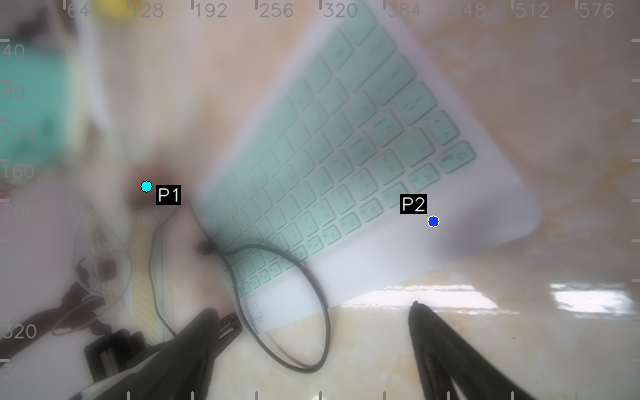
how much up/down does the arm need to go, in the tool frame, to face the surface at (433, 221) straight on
Shift 20 mm up to line up.
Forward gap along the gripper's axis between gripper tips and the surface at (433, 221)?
Looks like 41 mm.
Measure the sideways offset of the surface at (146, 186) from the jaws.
198 mm left, more or less.
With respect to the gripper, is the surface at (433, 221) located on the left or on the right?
I'd say right.
